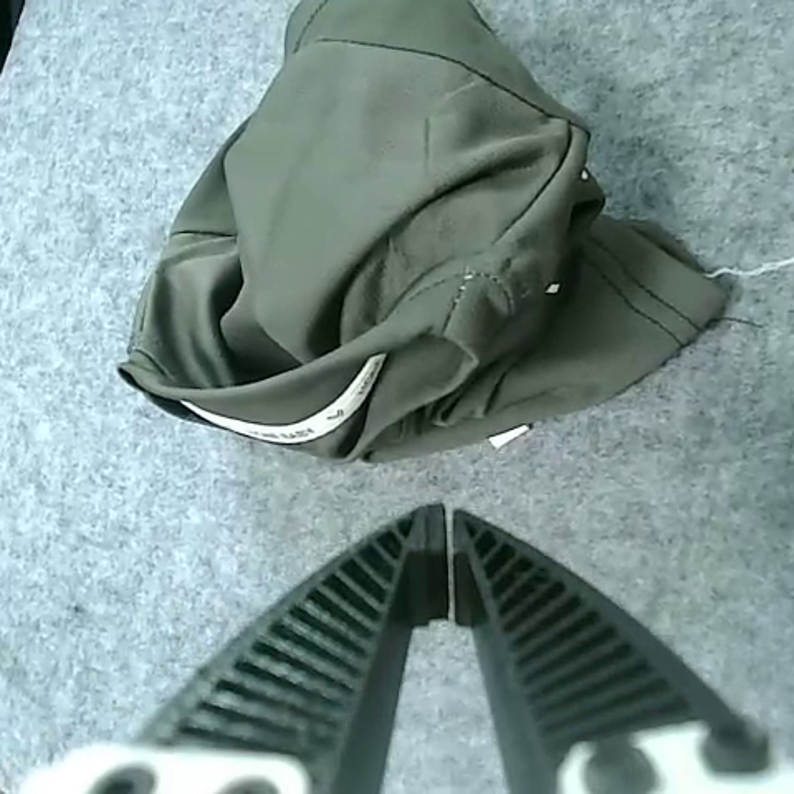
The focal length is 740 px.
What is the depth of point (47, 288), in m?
0.339
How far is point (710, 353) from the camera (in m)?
0.222
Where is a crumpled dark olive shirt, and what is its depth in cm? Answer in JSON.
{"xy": [392, 250], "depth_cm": 18.5}
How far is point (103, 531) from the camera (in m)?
0.300
